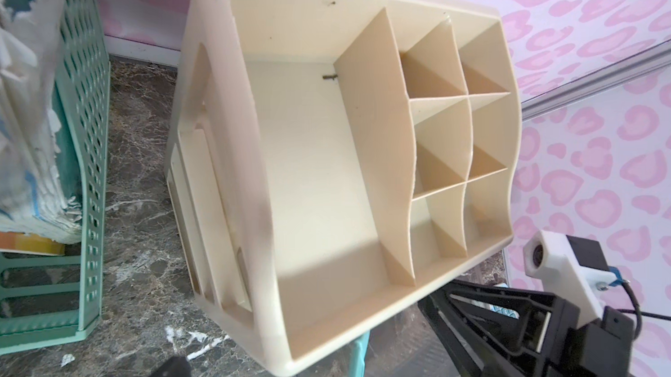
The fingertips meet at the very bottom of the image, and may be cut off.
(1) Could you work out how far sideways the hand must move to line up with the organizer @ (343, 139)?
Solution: 0.5 cm to the right.
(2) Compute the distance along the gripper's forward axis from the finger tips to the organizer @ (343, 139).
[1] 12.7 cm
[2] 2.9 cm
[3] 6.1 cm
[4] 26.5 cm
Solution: 1
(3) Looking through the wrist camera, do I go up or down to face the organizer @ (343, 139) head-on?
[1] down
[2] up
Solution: 2
